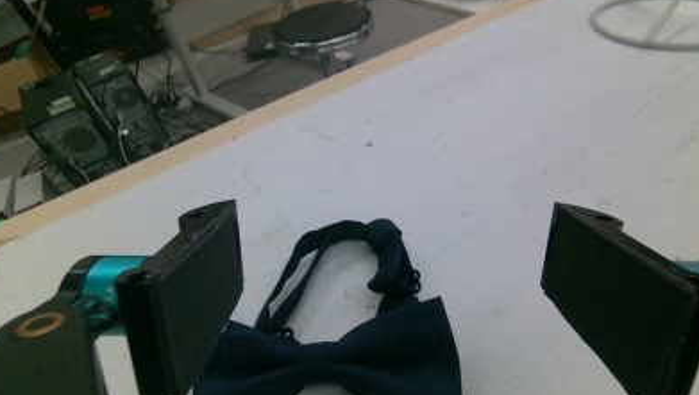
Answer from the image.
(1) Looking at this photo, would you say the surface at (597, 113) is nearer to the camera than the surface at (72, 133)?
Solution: Yep.
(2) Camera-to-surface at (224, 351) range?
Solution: 17.7 centimetres.
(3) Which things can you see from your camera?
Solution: I can see my gripper jaws, a dark bow tie, a white table, a stool, computer cases, cables and part of a grey wire-like ring.
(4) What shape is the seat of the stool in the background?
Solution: Round, like a disc.
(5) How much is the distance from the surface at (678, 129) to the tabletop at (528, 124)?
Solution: 9.6 centimetres.
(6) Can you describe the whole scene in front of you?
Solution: My two black gripper jaws are open above a white table with a light wooden edge, and a dark navy bow tie with its neck strap lies between them. Beyond the table, a stool stands on the floor near some dark computer cases and a tangle of cables.
